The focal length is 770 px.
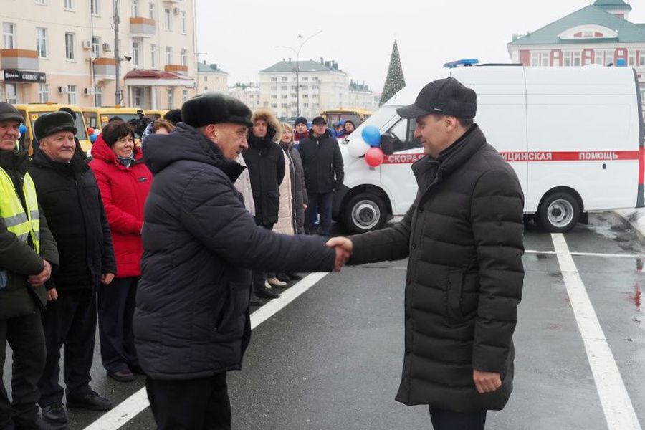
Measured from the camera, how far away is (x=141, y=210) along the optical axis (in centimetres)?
598

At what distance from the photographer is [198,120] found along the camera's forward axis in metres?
3.36

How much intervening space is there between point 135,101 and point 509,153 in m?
48.8

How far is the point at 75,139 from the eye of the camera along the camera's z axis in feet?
16.8

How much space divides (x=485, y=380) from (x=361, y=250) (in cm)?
94

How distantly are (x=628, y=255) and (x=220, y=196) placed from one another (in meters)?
9.97

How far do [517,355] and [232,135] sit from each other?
406 cm

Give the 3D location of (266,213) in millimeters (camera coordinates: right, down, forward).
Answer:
(-611, -20, 8492)

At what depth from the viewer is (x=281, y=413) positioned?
5.21m

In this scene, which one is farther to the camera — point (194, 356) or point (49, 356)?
point (49, 356)

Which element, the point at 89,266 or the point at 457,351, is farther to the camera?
the point at 89,266

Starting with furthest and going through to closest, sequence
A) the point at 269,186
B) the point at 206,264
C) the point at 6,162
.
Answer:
the point at 269,186, the point at 6,162, the point at 206,264

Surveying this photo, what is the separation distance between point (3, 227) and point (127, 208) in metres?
1.60

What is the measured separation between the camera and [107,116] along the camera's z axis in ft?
84.1

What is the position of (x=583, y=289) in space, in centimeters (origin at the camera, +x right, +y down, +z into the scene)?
(313, 90, 927)

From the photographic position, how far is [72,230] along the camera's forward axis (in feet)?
16.7

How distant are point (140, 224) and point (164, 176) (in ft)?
8.94

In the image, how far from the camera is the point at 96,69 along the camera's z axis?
51.4 metres

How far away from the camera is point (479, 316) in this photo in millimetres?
3254

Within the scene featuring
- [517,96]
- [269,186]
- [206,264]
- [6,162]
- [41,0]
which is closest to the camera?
[206,264]

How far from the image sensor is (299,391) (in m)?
5.65

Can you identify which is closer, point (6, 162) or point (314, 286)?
point (6, 162)

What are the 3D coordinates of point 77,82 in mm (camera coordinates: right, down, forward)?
(-15994, -8641, 50438)
